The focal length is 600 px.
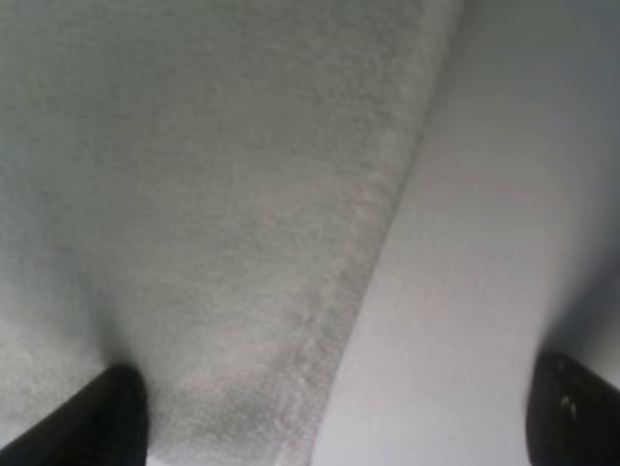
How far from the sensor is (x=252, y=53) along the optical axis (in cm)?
9.0

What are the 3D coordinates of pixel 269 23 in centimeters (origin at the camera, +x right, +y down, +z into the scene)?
(-0.6, -3.1, 8.8)

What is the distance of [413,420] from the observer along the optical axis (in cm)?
12.0

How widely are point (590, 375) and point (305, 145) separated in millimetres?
59

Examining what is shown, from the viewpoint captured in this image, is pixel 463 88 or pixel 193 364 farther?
pixel 193 364

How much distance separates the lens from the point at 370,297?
0.353 ft

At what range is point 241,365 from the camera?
116mm

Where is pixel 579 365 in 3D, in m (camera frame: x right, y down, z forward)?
(0.045, 0.022, 0.101)

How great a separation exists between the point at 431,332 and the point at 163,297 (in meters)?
0.049

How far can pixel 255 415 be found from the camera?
0.121 meters

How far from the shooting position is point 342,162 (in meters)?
0.097

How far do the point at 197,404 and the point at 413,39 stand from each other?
8.0cm

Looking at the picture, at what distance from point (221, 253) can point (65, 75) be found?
37mm

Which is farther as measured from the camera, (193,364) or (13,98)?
(193,364)

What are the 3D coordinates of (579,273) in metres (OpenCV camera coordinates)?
(0.046, 0.007, 0.103)

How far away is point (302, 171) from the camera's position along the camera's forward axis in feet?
0.320

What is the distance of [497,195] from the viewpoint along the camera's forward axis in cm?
9.8

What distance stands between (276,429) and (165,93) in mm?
70

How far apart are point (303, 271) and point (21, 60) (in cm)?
5.6

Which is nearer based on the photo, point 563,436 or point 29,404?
point 563,436

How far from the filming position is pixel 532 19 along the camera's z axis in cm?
8.6
